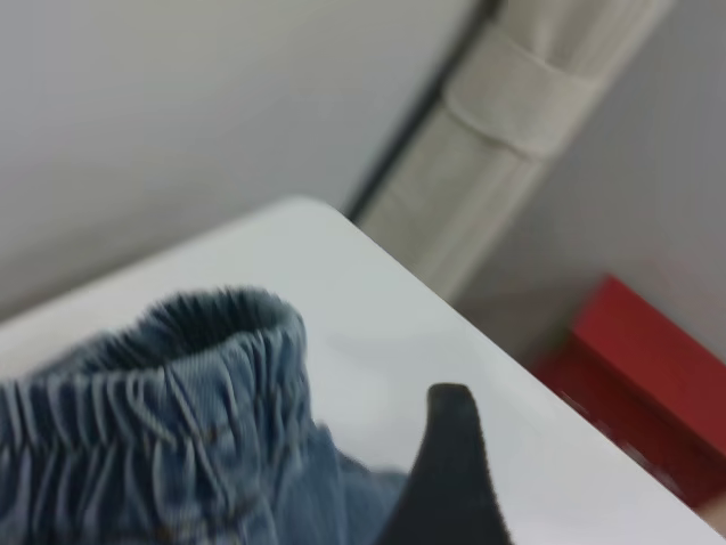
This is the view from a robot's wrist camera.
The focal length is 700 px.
Would you say pixel column 693, row 266 or pixel column 163, row 31 is farther from the camera?

pixel column 693, row 266

From where this photo was taken, how far away is pixel column 701, row 54? (in inches) Number only.

35.6

From this vantage point, how far off is pixel column 703, row 356? (in inches) Number only.

44.5

